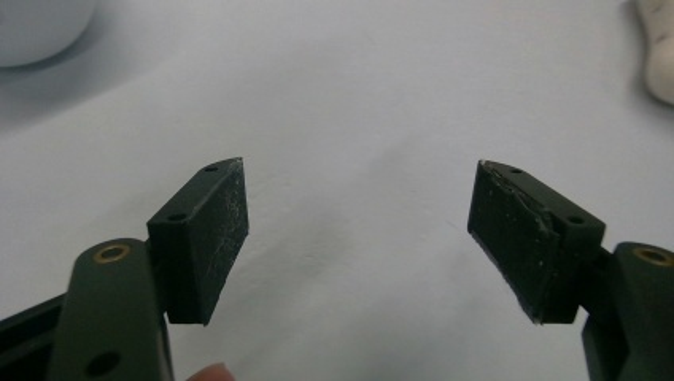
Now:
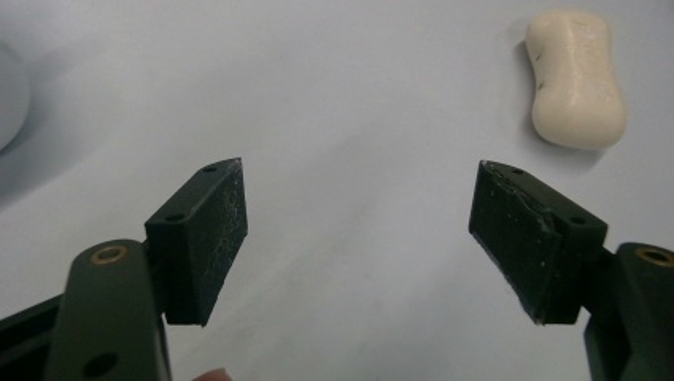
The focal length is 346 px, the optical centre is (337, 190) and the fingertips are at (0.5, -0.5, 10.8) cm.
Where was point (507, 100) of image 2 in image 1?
[614, 58]
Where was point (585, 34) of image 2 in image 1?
out of view
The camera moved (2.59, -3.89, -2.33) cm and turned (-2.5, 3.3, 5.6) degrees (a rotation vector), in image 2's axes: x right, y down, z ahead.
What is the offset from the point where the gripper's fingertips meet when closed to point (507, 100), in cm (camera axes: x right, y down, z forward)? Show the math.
Same point in image 1: (614, 58)
Lens distortion: small
Without the rotation = (614, 58) rotated by (2.5, -3.3, -5.6) degrees = (573, 21)
Parallax in y = 21 - 100 = -79 px
Pixels from centre = 21 - 190 = -169 px
Depth = (focal length * move down - pixels from centre * move ahead) / parallax = (346 * (-3.89) - (-169) * (-2.33)) / (-79) = (-1345.94 - 393.77) / (-79) = -1739.71 / (-79) = 22.0 cm
Right of the camera = (x - centre x) * depth / focal length = (507 - 337) * 22.0 / 346 = 10.8 cm
Down from the camera = (y - centre y) * depth / focal length = (100 - 190) * 22.0 / 346 = -5.7 cm
From the fingertips = (right, down, depth) - fingertips = (10.8, -5.7, 22.0) - (0.5, -0.5, 10.8) = (10.3, -5.2, 11.2) cm
If I closed now, would that point be between the fingertips? no
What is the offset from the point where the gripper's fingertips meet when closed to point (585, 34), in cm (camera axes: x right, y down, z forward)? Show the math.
Same point in image 1: out of view, so can't triangulate
Estimated depth: about 20.3 cm
Right of the camera: about 14.7 cm
Down from the camera: about -9.3 cm
From the fingertips = (right, down, depth) - fingertips = (14.7, -9.3, 20.3) - (0.5, -0.5, 10.8) = (14.2, -8.8, 9.5) cm
If I closed now, would that point be between the fingertips? no
